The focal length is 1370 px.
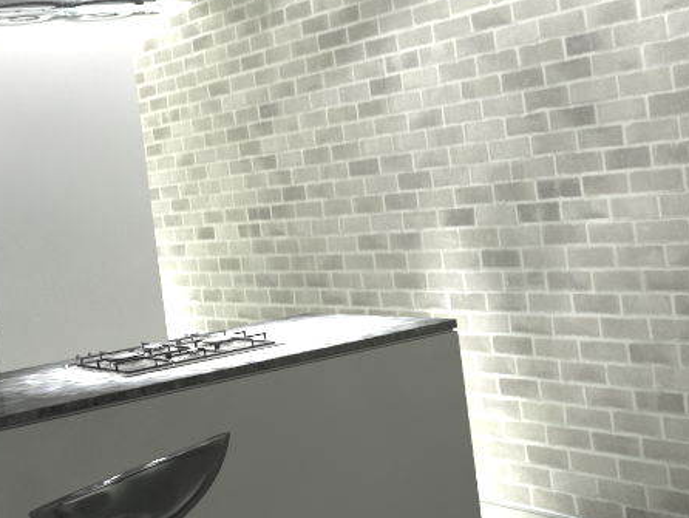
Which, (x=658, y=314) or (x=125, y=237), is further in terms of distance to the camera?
(x=125, y=237)

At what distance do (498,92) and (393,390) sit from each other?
1793 mm

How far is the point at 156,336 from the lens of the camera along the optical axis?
18.6 ft

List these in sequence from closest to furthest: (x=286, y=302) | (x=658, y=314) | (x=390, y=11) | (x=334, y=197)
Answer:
(x=658, y=314)
(x=390, y=11)
(x=334, y=197)
(x=286, y=302)

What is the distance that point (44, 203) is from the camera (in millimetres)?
5433

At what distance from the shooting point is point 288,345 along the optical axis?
4.03m

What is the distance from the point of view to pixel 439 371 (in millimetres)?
4086

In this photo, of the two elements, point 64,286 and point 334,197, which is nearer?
point 64,286

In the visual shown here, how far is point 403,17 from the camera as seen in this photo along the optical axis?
586 cm

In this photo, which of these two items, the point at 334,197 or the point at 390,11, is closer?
the point at 390,11

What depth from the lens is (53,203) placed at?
215 inches

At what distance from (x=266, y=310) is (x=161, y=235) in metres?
1.30

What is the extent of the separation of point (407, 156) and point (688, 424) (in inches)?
72.7

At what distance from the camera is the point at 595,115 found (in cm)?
492

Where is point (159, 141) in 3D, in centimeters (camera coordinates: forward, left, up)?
(818, 109, 70)

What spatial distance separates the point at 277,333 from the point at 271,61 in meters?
2.81

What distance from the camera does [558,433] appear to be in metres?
5.38

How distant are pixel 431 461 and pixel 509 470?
1.71 metres

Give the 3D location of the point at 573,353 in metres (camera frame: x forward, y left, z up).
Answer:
(5.23, -0.88, -0.36)

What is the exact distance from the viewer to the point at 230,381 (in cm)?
374

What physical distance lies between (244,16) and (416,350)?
137 inches

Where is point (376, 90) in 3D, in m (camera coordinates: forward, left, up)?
(6.13, -0.14, 0.76)

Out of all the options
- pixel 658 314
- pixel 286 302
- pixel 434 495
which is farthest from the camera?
pixel 286 302
